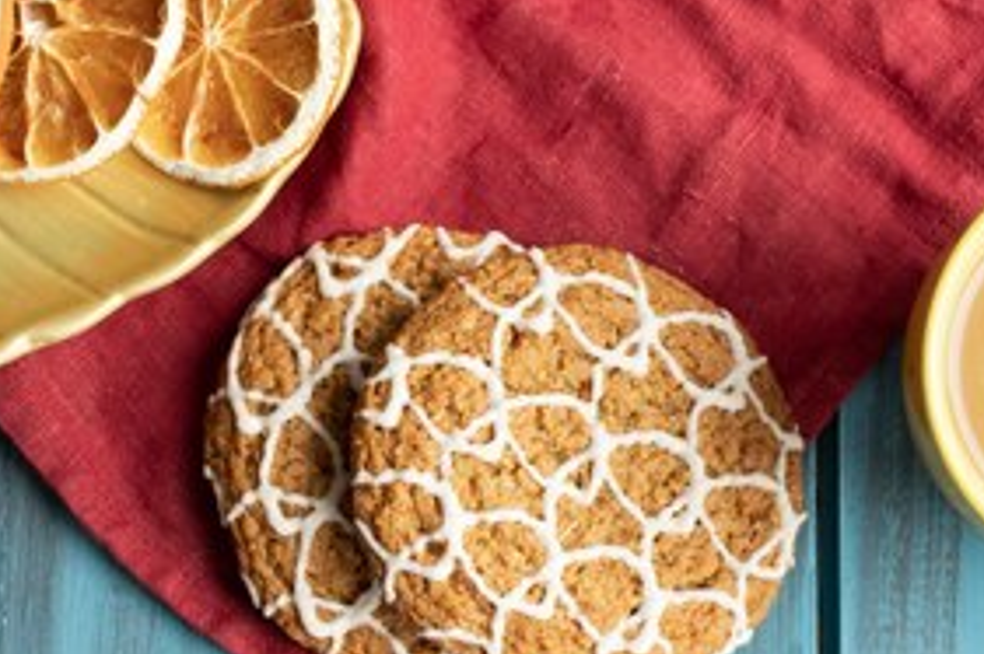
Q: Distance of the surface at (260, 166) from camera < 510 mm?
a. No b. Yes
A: a.
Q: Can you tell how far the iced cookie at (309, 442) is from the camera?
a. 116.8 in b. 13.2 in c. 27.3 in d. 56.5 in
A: c.
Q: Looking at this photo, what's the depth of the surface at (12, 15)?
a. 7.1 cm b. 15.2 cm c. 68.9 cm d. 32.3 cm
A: c.
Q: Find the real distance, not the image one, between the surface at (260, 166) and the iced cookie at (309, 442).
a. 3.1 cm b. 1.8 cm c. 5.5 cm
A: c.
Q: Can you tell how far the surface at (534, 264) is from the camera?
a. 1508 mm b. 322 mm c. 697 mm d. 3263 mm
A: c.
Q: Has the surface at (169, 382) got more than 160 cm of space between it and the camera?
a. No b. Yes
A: a.
